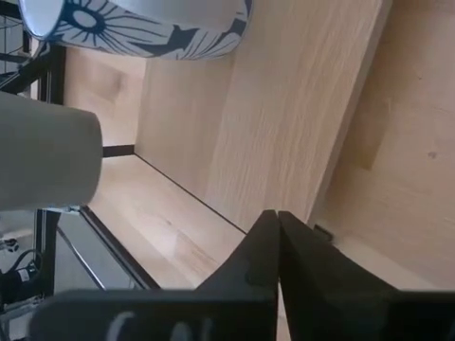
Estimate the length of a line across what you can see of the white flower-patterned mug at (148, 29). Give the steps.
True size ≈ 12.0 cm
Edges: (27, 29), (245, 29)
Apparent size = 245 - 27 = 218 px
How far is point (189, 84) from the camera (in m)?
0.251
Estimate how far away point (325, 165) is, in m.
0.178
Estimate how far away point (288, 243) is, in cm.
8.1
